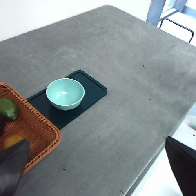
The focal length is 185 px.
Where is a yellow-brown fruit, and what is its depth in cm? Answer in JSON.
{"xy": [6, 109], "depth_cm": 51.7}
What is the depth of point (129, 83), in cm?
73.7
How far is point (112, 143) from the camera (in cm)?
55.2
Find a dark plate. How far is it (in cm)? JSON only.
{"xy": [91, 87], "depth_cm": 69.7}
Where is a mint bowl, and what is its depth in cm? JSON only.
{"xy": [65, 93], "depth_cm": 65.3}
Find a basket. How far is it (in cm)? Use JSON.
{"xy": [44, 129], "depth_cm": 51.1}
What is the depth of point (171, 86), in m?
0.75
